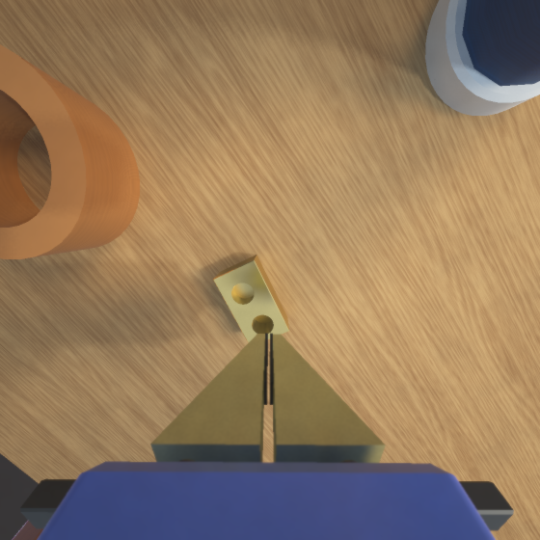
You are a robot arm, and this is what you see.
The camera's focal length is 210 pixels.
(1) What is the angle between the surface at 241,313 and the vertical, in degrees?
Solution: 90°
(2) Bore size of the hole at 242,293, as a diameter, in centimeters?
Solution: 1.7 cm
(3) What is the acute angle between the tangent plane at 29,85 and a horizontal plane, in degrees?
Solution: 0°
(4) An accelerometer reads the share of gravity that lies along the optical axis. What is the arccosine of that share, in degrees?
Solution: 14°
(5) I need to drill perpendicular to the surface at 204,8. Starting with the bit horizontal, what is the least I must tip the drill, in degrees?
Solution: 90°
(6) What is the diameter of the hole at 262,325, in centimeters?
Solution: 1.7 cm
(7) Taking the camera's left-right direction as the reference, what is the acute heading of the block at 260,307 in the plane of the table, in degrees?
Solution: 65°
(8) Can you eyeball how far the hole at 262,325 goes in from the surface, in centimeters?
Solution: 1.9 cm
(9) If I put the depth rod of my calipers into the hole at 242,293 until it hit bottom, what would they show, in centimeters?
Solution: 1.2 cm
